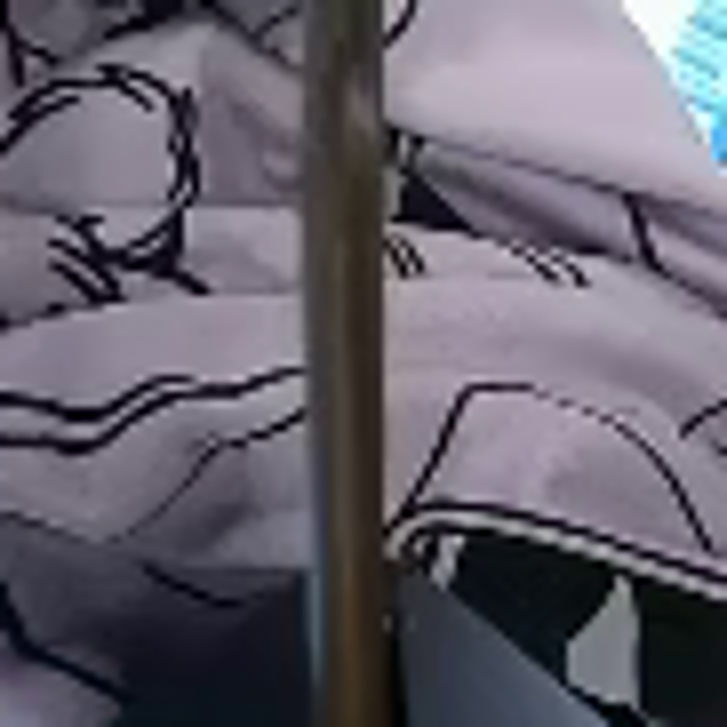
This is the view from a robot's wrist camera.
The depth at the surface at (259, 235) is 0.284 metres.
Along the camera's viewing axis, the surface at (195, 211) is 0.284 metres out.
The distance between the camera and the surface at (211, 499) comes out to 0.275 metres.
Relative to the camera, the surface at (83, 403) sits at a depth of 0.269 metres.
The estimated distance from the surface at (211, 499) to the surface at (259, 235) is 0.040 metres.
